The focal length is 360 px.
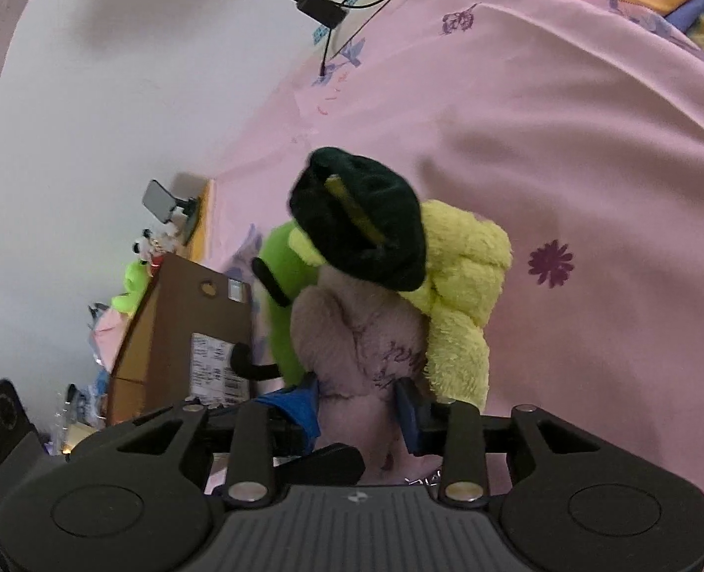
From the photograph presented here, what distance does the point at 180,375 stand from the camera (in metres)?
0.295

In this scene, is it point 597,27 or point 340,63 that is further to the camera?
point 340,63

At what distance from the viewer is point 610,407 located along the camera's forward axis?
124 millimetres

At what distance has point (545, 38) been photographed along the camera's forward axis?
0.200 meters

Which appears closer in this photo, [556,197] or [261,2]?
[556,197]

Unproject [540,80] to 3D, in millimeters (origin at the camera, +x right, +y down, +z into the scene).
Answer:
(128, -141, 198)

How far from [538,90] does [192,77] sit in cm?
62.5

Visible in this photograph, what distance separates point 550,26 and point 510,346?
0.242m

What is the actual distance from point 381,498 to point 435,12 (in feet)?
1.462

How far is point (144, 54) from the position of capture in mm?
502

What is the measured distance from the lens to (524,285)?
6.96 inches

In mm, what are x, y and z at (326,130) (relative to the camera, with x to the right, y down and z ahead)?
(-30, -181, 402)

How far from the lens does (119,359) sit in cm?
49.6

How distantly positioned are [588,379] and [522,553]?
125 mm

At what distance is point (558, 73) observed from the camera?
0.617 ft

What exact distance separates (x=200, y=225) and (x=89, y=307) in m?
0.576

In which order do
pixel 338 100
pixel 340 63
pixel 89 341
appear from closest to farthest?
pixel 338 100 < pixel 340 63 < pixel 89 341

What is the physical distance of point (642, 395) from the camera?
4.48 inches

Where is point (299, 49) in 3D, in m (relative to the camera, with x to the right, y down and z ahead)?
(-0.100, -0.441, 0.582)

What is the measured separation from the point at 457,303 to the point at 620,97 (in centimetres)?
16.3

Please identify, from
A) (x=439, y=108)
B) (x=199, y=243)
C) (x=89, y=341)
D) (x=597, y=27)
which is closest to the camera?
(x=597, y=27)

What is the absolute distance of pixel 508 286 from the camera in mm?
184

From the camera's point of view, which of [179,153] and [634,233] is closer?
[634,233]
